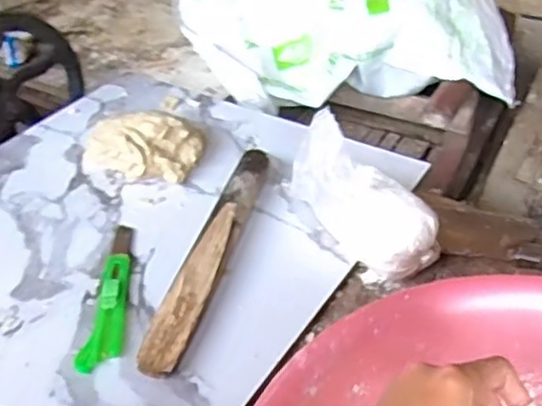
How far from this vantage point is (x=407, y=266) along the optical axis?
2.069 feet

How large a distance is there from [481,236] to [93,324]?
1.322ft

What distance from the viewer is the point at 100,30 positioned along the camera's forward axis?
159.8 cm

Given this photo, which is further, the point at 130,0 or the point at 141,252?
the point at 130,0

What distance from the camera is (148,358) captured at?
551 mm

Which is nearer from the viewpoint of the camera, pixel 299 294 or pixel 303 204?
pixel 299 294

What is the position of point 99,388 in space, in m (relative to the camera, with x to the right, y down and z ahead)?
(-0.144, 0.156, 0.555)

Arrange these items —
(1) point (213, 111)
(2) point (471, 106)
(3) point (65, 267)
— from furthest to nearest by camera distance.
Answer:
(2) point (471, 106)
(1) point (213, 111)
(3) point (65, 267)

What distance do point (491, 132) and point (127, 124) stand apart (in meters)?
0.988

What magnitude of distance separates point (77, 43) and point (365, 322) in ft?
4.220

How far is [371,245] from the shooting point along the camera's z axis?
65.1cm

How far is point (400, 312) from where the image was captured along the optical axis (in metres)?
0.473

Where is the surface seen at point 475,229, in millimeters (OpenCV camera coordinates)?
(222, 29, 696)

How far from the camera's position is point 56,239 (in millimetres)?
708

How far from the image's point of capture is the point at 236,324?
1.998ft

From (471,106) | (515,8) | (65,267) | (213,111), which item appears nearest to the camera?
(65,267)

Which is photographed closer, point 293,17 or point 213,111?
point 213,111

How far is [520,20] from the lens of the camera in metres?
1.586

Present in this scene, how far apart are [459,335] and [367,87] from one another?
3.000 ft

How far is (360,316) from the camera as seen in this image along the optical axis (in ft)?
1.514

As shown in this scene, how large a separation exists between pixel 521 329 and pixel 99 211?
0.467 metres

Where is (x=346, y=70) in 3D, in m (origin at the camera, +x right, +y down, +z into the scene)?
(0.148, -0.261, 1.270)

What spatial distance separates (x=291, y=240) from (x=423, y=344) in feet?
0.780
